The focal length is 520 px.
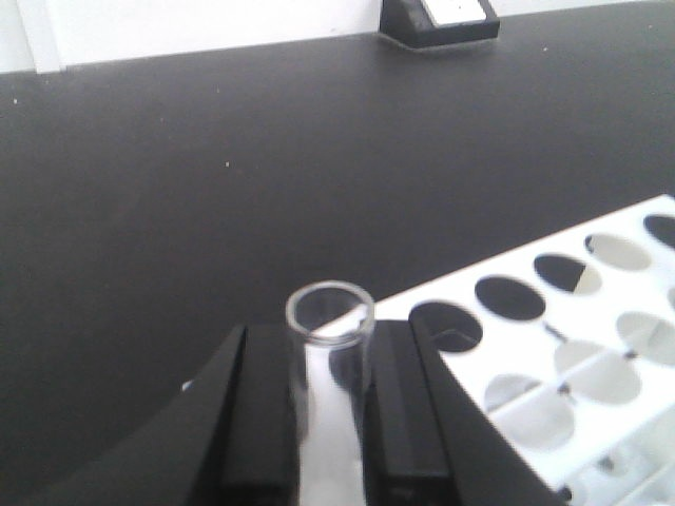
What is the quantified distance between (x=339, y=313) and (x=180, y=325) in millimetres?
202

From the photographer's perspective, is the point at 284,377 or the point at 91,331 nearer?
the point at 284,377

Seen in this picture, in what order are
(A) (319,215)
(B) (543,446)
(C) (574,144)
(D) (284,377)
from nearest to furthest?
(D) (284,377) → (B) (543,446) → (A) (319,215) → (C) (574,144)

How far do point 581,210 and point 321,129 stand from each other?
0.761ft

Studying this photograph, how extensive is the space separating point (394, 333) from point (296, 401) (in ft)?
0.084

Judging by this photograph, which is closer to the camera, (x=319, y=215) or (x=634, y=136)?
(x=319, y=215)

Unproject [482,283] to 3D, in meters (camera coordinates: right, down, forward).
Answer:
(0.054, 0.019, 0.183)

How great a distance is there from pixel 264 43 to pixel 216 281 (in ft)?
1.490

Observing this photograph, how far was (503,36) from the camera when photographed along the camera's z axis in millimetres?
755

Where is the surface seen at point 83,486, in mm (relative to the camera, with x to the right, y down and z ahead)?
(-29, 31, 63)

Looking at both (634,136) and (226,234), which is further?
(634,136)

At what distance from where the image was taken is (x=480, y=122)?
51.7 cm

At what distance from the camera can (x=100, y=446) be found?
225mm

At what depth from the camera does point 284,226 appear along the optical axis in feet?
1.190

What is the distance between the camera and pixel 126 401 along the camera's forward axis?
9.59 inches

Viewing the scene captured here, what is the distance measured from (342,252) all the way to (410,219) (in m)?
0.065

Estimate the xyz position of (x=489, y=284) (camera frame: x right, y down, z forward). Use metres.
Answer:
(0.057, 0.019, 0.184)

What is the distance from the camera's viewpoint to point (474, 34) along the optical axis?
0.720 meters

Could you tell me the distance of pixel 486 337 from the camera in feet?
0.527

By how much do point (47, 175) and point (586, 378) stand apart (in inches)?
15.28

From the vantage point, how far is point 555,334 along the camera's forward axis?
164mm

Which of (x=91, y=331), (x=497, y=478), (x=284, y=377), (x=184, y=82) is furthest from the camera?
(x=184, y=82)

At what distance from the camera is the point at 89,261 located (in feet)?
1.055
